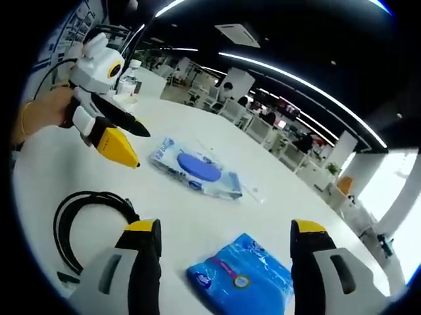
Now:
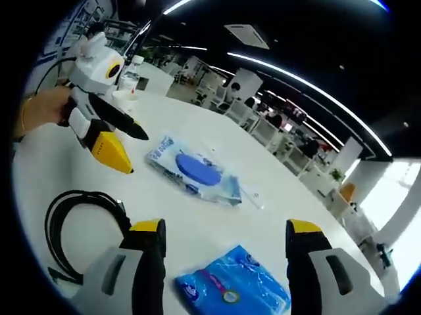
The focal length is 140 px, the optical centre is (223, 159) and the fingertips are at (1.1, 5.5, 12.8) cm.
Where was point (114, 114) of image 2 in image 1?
[116, 113]
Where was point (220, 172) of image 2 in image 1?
[219, 169]
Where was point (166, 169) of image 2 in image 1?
[169, 168]
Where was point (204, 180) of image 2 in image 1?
[206, 176]
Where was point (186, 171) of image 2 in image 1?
[188, 169]
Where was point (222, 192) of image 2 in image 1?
[223, 187]
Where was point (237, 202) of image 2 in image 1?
[237, 196]
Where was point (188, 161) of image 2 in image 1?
[189, 160]
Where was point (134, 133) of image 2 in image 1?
[136, 131]
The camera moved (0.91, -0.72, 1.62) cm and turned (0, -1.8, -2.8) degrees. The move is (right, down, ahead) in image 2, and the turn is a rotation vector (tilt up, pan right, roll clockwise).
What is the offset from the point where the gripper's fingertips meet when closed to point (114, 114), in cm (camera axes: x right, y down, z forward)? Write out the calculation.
Match in image 1: (116, 113)
Lens distortion: too large to triangulate
Estimated depth: about 18.2 cm
Right of the camera: about -19.3 cm
Down from the camera: about -8.1 cm
From the fingertips = (right, down, depth) - fingertips = (-19.3, -8.1, 18.2) - (1.1, 5.5, 12.8) = (-20.4, -13.6, 5.4) cm
Between the fingers? no
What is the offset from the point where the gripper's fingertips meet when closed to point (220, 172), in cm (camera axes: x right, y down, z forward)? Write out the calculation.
Match in image 1: (219, 169)
Lens distortion: small
Without the rotation = (219, 169) rotated by (0, 1.8, 2.8) degrees = (223, 169)
Disparity in x = 223 - 220 = 3 px, too small to triangulate
Estimated depth: about 34.9 cm
Right of the camera: about -0.9 cm
Down from the camera: about 3.3 cm
From the fingertips = (right, down, depth) - fingertips = (-0.9, 3.3, 34.9) - (1.1, 5.5, 12.8) = (-2.0, -2.2, 22.1) cm
Between the fingers? no
